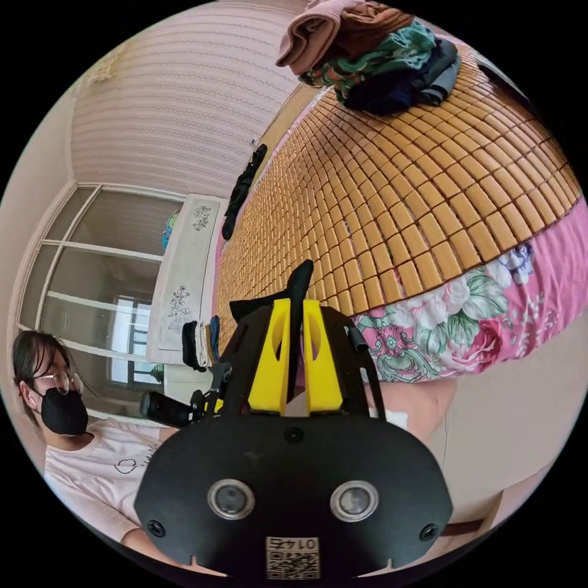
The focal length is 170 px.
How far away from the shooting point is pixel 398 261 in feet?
0.652

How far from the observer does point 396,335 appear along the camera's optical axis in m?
0.195

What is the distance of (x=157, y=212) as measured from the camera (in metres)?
1.738

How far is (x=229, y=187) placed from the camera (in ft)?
6.110

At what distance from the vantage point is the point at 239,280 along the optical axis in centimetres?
80.1

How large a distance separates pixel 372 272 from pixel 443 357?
0.481ft

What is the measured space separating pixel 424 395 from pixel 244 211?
119.1cm

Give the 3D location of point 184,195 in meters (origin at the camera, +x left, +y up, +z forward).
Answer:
(1.456, 1.374, 1.735)

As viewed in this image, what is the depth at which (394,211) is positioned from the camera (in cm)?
20.4

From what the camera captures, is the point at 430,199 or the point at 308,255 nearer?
the point at 430,199

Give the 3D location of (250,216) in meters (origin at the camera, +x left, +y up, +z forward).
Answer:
(0.240, 0.456, 0.853)

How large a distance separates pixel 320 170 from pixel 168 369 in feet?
5.764

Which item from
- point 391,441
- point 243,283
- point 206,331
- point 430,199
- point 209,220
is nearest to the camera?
point 391,441

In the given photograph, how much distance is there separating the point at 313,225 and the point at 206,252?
5.252 ft

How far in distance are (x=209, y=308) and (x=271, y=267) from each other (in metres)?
1.184

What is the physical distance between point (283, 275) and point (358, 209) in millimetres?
253

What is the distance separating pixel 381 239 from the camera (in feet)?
0.727

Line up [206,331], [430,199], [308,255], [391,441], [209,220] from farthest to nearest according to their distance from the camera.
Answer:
[209,220], [206,331], [308,255], [430,199], [391,441]

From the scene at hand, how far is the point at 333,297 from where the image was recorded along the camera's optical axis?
0.287m

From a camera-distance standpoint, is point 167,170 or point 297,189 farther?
point 167,170

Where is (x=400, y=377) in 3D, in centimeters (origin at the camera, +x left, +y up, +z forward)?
(-14.8, -10.8, 20.2)

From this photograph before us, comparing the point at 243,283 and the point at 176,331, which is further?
the point at 176,331

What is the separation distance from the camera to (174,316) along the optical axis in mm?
1300
